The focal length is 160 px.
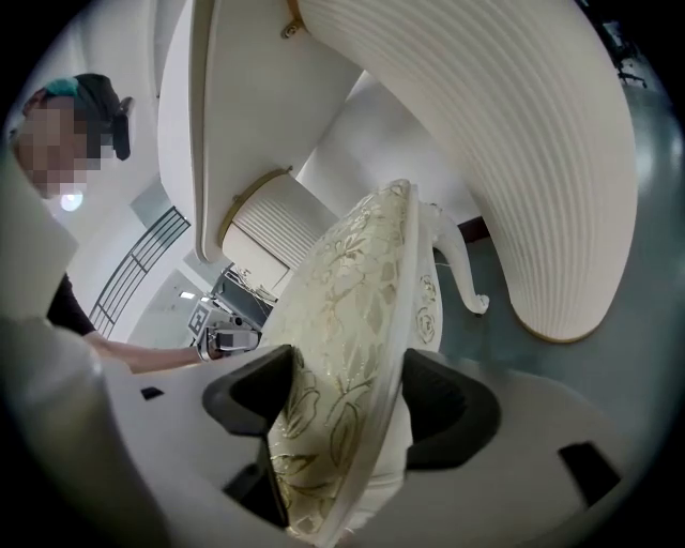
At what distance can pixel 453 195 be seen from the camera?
2.170 ft

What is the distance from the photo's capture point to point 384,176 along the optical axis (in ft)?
2.432

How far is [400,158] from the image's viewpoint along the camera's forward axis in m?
0.656

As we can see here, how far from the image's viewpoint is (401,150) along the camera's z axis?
621 millimetres

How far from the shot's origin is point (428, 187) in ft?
2.322

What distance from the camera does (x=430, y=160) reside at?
601mm

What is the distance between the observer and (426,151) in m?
0.579
